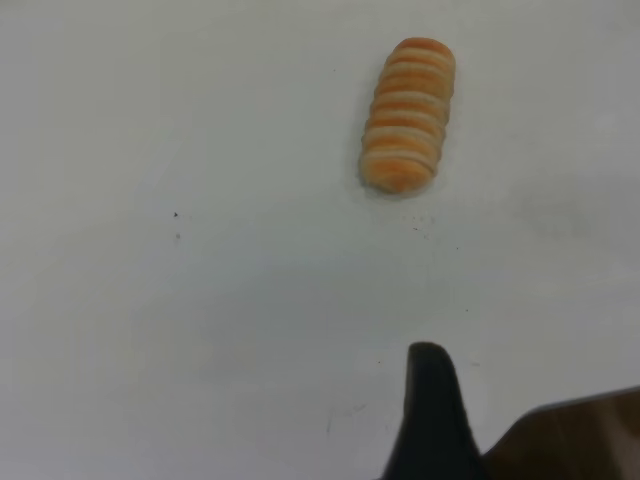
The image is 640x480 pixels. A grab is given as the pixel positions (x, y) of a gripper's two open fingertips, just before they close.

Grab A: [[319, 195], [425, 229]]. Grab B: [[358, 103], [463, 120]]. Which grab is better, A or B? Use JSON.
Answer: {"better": "B", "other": "misses"}

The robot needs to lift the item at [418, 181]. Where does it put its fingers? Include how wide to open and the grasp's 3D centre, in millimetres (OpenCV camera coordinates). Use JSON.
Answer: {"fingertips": [[357, 114], [459, 131]], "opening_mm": 86, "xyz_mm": [68, -105, 513]}

